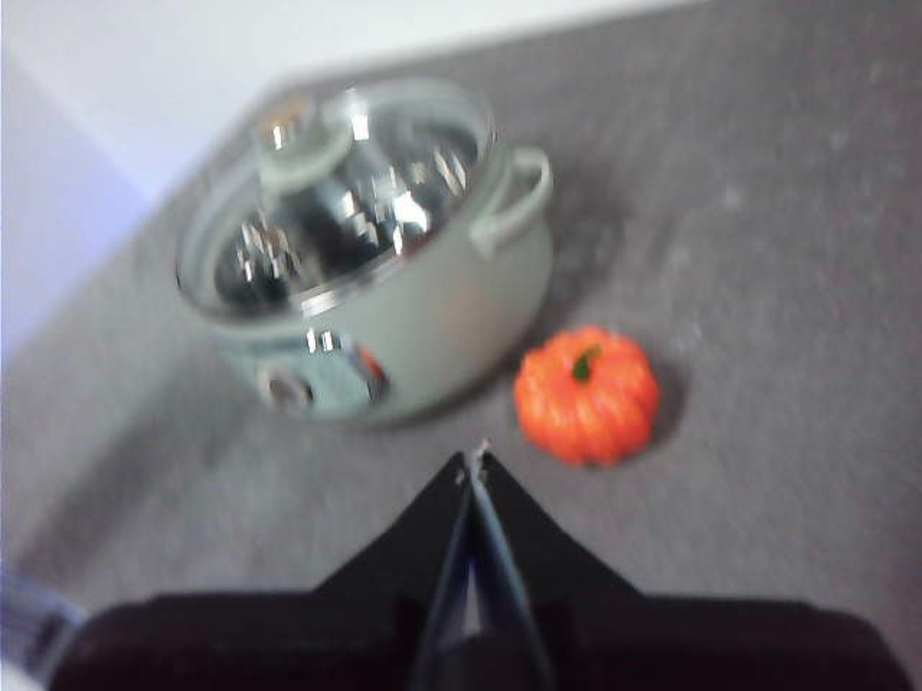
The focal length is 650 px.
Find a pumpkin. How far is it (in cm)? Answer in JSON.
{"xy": [587, 396], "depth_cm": 35.4}
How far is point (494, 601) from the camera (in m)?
0.098
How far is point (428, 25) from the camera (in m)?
0.883
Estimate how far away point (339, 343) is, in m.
0.368
